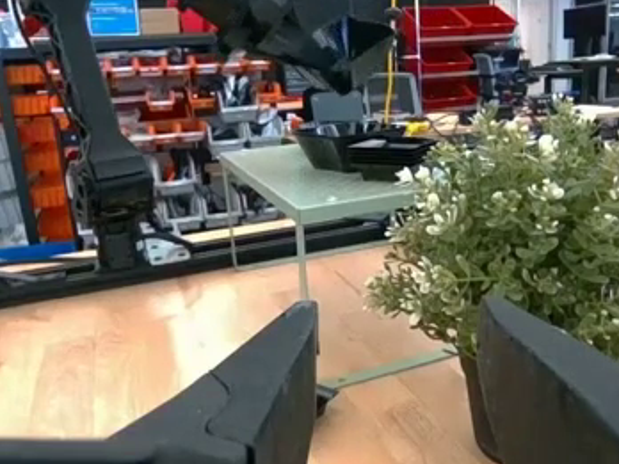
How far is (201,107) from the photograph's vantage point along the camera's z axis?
86.43 inches

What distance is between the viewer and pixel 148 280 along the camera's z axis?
74.2 cm

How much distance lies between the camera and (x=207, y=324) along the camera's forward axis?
0.609 metres

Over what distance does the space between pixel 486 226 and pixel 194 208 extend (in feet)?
8.325

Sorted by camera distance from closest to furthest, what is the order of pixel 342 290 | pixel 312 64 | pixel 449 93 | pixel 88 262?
1. pixel 312 64
2. pixel 342 290
3. pixel 88 262
4. pixel 449 93

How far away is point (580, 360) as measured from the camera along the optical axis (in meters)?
0.077

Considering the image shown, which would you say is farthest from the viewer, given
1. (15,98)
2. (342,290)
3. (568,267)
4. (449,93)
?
(449,93)

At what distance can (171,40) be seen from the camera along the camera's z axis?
6.859ft

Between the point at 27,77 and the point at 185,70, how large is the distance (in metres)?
0.746

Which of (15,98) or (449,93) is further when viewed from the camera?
(449,93)

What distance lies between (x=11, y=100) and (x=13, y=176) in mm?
327

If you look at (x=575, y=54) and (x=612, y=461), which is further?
(x=575, y=54)

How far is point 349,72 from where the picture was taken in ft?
1.882

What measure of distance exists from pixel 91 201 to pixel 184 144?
161.6 cm

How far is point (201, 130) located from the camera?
2.222 meters

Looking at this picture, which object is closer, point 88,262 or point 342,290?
point 342,290

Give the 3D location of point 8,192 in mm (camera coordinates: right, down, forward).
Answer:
(-1318, -173, 2588)

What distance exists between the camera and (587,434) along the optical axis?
0.215 ft

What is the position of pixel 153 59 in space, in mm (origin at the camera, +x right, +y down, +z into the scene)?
(-562, -627, 2117)

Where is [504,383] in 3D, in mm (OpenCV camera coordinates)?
(31, 24, 89)

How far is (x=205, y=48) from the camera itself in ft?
7.110

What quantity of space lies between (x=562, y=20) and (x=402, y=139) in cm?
501.7

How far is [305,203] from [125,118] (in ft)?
6.323
